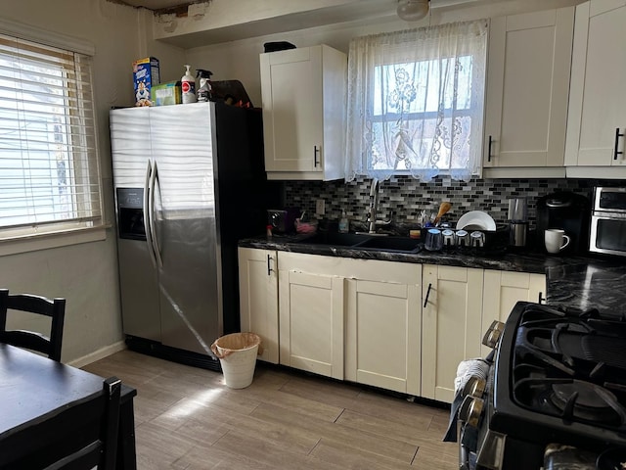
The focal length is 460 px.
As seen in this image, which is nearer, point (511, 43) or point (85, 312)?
point (511, 43)

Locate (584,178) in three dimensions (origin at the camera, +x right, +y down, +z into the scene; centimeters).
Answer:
(141, -29, 237)

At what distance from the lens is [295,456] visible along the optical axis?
2.14 m

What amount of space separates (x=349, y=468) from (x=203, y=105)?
211cm

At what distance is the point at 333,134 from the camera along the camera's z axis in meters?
2.92

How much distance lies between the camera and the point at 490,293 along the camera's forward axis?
2244 mm

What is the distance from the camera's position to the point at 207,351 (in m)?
2.99

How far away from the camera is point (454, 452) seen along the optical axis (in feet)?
7.04

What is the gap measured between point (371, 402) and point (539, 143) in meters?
1.67

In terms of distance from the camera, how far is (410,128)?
277 centimetres

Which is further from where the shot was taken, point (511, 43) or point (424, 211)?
point (424, 211)

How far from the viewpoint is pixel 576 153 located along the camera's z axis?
2.23 meters

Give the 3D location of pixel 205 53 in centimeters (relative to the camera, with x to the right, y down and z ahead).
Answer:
(-84, -142, 358)

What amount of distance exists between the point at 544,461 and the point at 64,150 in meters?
3.08

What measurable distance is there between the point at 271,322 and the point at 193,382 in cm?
61

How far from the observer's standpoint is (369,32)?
2953mm

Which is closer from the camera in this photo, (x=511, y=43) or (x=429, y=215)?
(x=511, y=43)

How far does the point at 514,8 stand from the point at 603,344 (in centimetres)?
218

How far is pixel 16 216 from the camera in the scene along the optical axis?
2.67 m

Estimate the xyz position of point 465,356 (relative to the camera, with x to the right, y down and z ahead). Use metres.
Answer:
(0.78, 0.63, 2.35)

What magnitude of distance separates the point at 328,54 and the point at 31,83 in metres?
1.78
